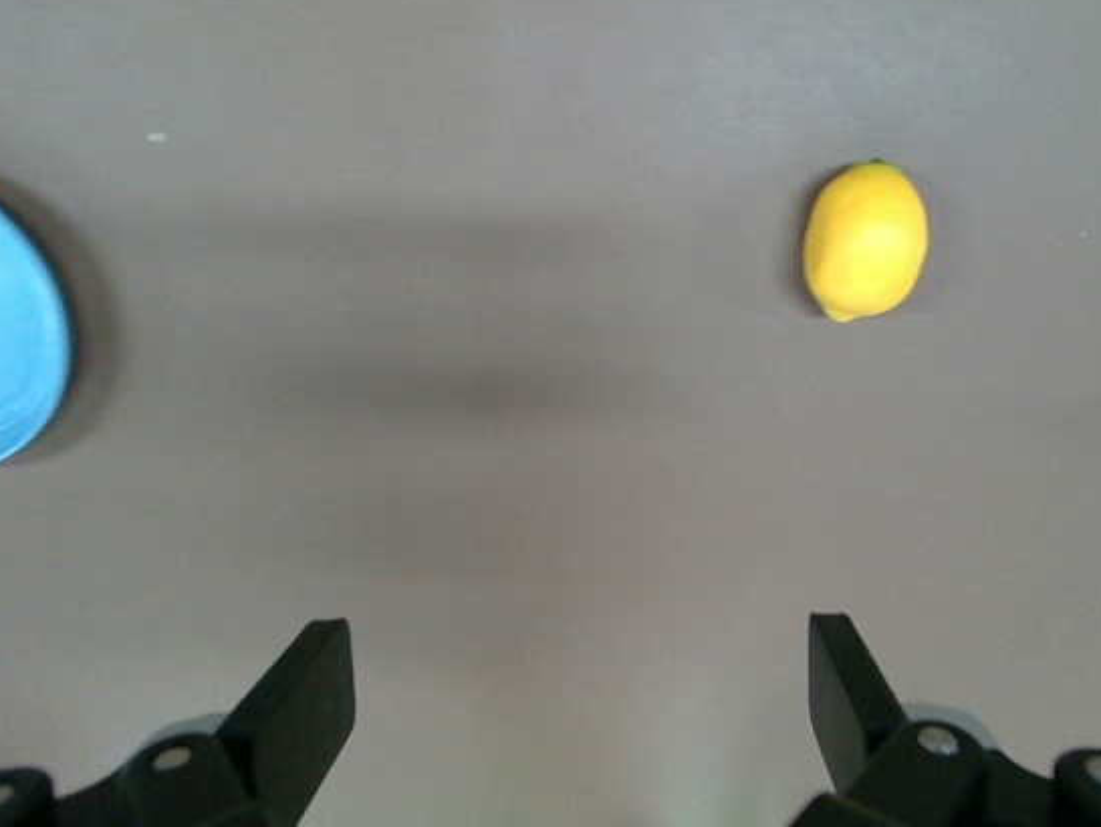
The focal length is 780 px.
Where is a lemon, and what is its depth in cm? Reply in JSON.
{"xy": [866, 226], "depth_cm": 41.4}
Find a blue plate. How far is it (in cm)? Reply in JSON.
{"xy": [25, 311], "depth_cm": 48.1}
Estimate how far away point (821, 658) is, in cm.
13.8
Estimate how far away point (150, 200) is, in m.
0.474
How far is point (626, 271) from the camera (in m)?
0.479
